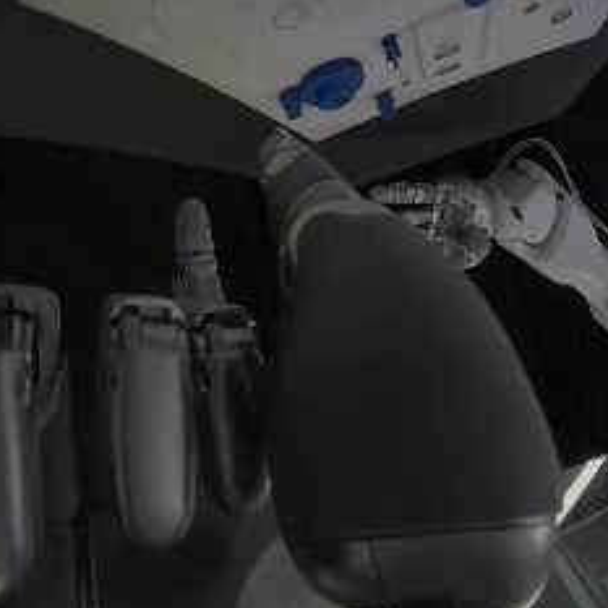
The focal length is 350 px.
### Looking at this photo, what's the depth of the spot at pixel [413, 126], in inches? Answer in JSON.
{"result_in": 19.7}

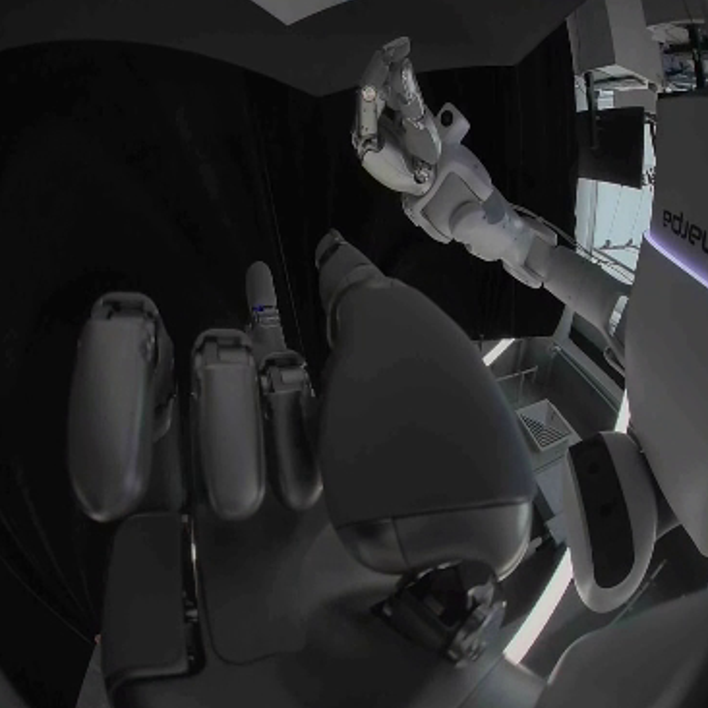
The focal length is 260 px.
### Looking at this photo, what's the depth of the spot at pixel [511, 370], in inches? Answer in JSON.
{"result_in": 110.5}

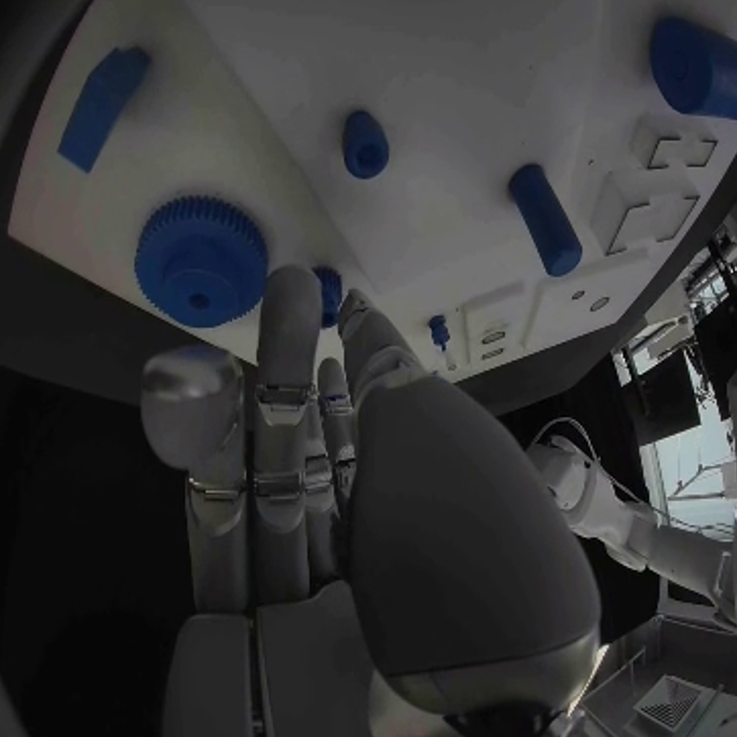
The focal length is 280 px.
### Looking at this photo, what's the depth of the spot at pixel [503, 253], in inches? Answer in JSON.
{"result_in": 6.0}

